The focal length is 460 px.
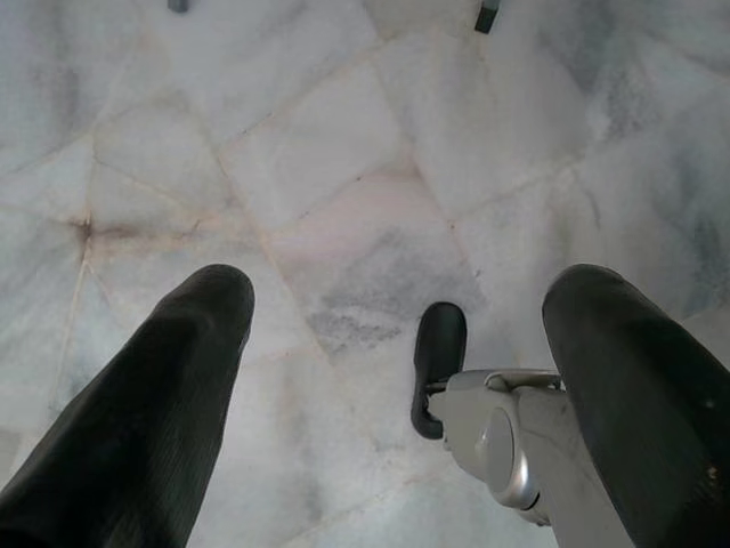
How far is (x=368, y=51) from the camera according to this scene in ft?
2.111

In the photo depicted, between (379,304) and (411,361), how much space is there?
0.092 meters

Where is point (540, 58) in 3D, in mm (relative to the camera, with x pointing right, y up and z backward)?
(253, 313, -646)

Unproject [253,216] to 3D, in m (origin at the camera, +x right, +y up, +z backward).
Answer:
(-0.154, 0.086, -0.644)

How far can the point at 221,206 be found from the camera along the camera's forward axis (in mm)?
644

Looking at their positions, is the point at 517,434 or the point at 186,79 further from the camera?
the point at 186,79

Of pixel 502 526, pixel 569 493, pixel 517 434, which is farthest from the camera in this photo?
pixel 502 526

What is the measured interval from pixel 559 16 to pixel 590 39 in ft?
0.181

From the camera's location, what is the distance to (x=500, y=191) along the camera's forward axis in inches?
25.37

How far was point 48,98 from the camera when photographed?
644 mm

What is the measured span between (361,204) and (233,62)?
0.272 metres

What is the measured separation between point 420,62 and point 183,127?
34.9 cm

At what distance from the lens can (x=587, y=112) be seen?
0.648m

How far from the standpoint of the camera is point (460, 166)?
0.644 metres

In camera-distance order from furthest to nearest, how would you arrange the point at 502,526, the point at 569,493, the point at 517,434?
the point at 502,526, the point at 517,434, the point at 569,493

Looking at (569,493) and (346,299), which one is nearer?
(569,493)

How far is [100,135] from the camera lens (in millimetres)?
644

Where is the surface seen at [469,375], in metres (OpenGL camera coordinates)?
(0.095, -0.087, -0.407)

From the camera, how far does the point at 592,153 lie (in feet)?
2.125

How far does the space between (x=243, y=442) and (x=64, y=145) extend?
49.3 centimetres

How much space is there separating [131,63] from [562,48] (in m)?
0.616

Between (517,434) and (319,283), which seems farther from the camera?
(319,283)

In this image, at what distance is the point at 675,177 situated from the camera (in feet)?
2.134
